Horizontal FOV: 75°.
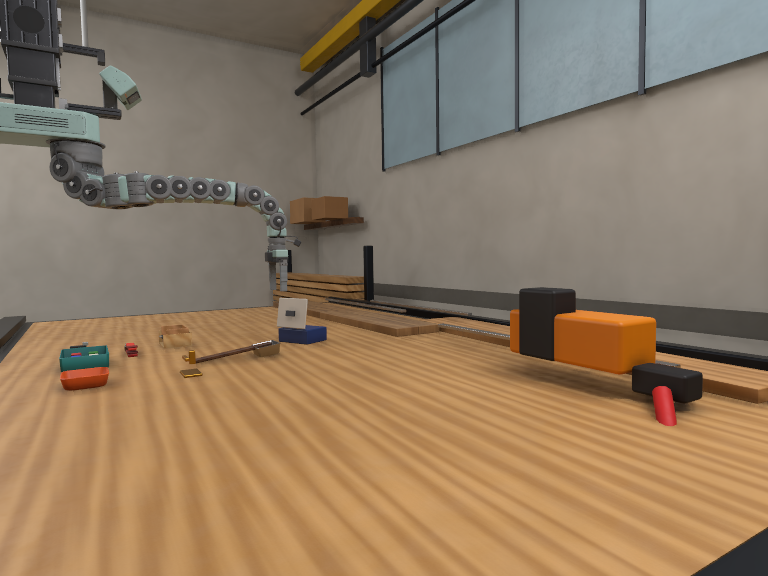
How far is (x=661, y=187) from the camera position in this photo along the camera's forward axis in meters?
2.070

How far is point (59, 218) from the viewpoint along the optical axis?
3.968 metres

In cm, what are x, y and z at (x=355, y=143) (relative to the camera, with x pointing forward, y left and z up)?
(433.2, 24.8, 125.5)

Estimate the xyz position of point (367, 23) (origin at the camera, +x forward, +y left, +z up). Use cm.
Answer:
(370.0, 12.2, 196.2)

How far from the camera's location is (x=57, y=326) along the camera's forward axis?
2543mm

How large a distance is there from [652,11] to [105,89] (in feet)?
7.000

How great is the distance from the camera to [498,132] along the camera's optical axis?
2.807m

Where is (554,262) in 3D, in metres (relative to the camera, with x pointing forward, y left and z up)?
(2.559, -0.875, 0.131)

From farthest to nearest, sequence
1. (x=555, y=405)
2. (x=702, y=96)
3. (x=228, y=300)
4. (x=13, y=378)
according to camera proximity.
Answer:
(x=228, y=300), (x=702, y=96), (x=13, y=378), (x=555, y=405)

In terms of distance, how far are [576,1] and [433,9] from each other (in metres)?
1.243

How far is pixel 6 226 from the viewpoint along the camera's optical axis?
379.7cm

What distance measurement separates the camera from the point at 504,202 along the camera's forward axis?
9.321ft

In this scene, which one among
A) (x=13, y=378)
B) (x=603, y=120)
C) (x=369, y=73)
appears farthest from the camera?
(x=369, y=73)

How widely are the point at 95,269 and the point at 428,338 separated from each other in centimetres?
334.1

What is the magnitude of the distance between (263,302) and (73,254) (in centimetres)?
162.2

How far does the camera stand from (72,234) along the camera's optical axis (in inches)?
158.17

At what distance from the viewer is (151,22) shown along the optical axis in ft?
13.860

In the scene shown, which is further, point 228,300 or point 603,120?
point 228,300

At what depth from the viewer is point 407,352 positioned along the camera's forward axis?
67.21 inches

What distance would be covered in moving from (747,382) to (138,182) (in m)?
1.818

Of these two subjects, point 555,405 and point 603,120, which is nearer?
point 555,405

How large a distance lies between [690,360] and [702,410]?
0.367 m

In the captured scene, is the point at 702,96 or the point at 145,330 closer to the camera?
the point at 702,96
